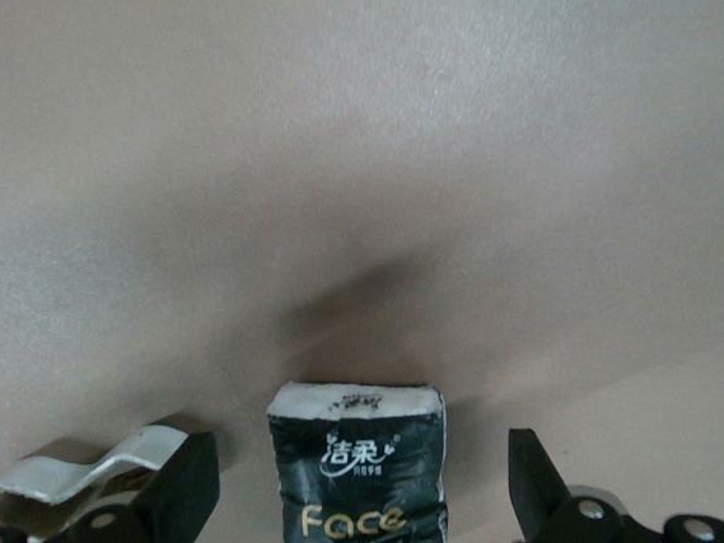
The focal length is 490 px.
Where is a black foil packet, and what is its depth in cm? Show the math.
Pixel: (360, 474)
Edges: (278, 473), (442, 473)
Size in the image = 442 - 278 = 164 px
True size ≈ 5.1 cm
Depth = focal length · true size / size in the image = 490 · 5.1 / 164 = 15.2 cm
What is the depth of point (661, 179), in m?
0.16
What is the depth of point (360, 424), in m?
0.15
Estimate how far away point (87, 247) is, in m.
0.16
